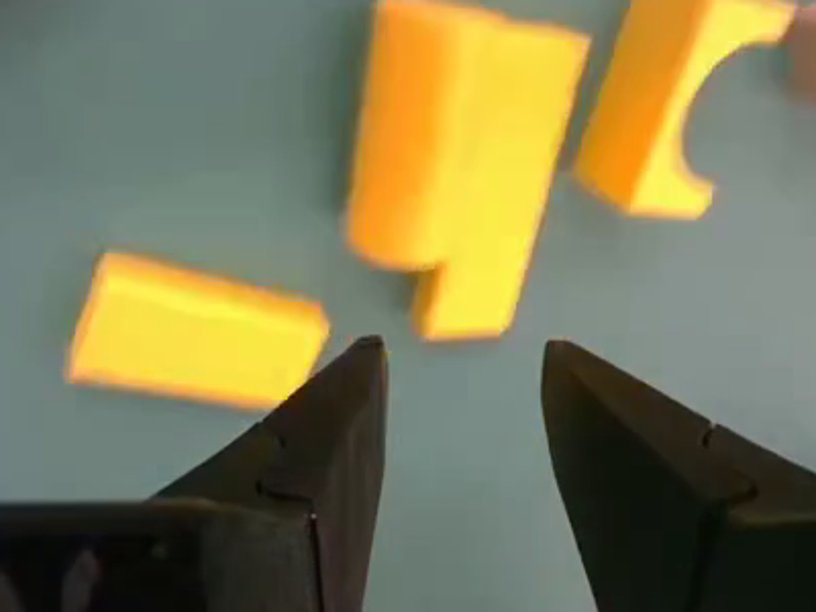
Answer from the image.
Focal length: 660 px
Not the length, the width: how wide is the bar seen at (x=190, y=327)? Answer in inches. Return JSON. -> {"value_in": 1.3}
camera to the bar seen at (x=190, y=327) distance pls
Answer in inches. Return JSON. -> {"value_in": 6.6}
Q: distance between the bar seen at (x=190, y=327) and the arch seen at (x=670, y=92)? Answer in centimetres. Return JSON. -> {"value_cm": 13.5}
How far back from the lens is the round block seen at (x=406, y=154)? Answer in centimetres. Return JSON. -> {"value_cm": 14.9}
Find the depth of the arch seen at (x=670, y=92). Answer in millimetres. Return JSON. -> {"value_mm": 166}
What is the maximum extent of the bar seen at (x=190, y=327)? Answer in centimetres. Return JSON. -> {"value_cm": 6.2}
